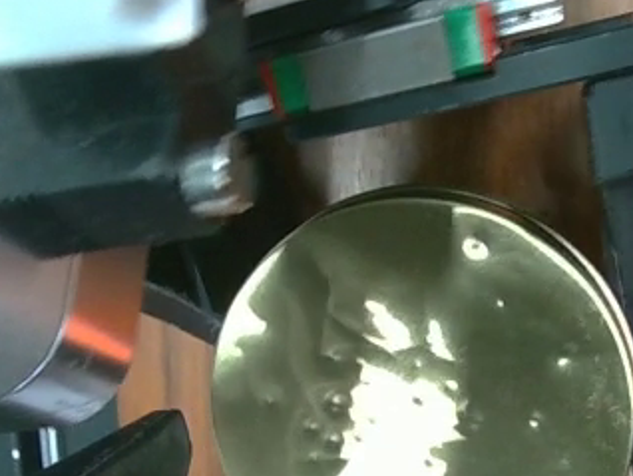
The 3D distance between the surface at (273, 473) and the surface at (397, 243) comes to 2.1 in.
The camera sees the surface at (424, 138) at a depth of 8.3 in.
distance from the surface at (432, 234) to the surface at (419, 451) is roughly 1.6 in
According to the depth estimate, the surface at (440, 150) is 8.3 in from the camera.
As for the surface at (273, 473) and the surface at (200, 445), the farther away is the surface at (200, 445).
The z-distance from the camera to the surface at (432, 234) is 5.5 in.
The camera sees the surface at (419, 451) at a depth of 5.7 in.
